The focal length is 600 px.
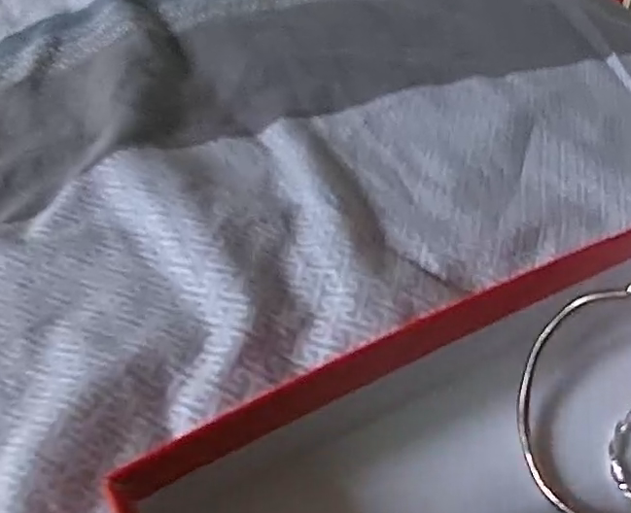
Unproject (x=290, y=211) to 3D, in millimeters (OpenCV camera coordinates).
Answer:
(-9, -17, 222)

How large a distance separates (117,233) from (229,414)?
0.113 metres

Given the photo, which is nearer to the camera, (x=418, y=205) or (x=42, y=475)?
(x=42, y=475)

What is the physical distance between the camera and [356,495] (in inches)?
5.85

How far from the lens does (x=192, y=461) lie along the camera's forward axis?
12.9cm

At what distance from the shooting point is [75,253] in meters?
0.211

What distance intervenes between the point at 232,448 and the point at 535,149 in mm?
195

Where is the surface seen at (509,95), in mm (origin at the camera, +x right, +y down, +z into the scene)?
(96, -87, 292)

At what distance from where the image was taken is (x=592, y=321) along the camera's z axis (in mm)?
184

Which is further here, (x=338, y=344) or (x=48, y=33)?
(x=48, y=33)

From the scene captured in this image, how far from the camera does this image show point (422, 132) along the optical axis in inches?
10.42

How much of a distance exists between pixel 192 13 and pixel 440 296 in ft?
0.994

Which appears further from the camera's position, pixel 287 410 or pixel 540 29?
pixel 540 29

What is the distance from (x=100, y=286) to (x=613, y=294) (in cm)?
17.2

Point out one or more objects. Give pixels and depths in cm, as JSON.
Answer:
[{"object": "box", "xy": [408, 343], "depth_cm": 14.8}]

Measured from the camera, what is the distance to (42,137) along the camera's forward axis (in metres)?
0.275

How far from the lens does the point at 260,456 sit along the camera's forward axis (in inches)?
5.58

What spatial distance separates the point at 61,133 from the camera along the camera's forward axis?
0.275 meters
